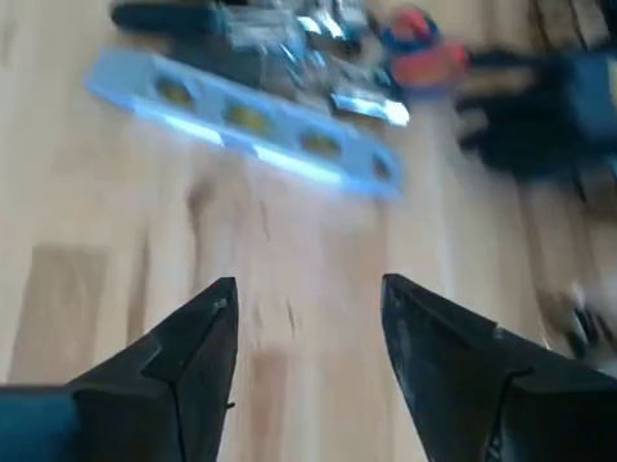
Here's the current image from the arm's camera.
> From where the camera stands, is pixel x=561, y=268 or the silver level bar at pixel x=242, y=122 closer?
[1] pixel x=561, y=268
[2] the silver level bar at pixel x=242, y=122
2
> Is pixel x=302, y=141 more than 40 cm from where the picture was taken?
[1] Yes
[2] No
2
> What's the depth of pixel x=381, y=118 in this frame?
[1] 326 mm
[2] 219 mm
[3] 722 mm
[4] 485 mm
1
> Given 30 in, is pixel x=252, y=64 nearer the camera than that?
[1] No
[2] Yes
2
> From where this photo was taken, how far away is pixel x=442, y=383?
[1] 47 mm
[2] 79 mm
2
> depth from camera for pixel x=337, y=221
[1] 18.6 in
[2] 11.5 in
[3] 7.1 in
2
